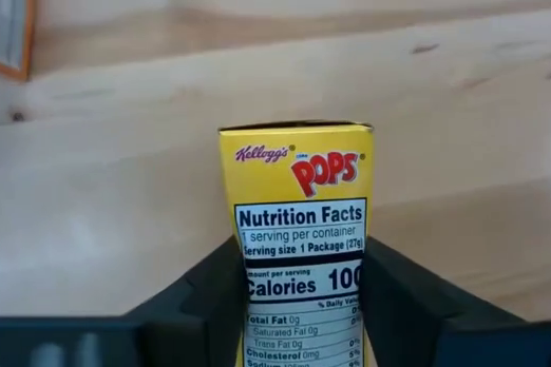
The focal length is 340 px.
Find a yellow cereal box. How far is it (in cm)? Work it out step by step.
Location: (296, 162)
Edge pixels: (241, 249), (363, 249)
Size in pixels = 363 - 241 = 122 px
Actual size ≈ 3.3 cm
Distance = focal length · actual size / size in pixels = 340 · 3.3 / 122 = 9.2 cm
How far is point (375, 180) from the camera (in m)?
0.175
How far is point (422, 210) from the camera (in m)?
0.180
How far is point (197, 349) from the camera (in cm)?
5.0
